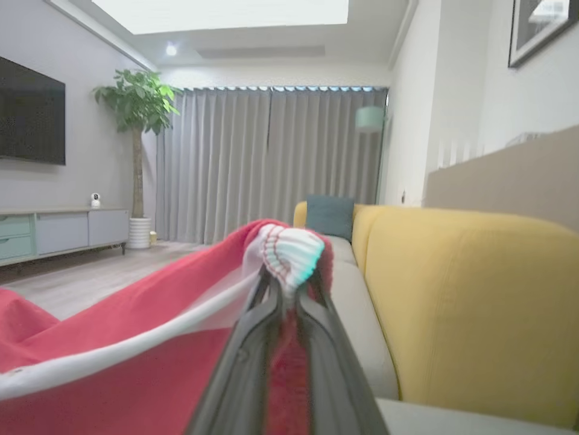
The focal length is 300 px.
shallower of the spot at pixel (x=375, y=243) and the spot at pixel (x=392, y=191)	spot at pixel (x=375, y=243)
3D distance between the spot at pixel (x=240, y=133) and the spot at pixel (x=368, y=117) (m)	1.67
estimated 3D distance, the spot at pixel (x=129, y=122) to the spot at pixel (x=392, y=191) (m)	2.92
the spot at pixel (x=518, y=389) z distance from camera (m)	0.50
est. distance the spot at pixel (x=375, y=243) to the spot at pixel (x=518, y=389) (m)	0.86
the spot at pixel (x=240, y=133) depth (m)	4.01
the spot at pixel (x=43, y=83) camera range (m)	2.45
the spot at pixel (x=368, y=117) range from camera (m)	3.23
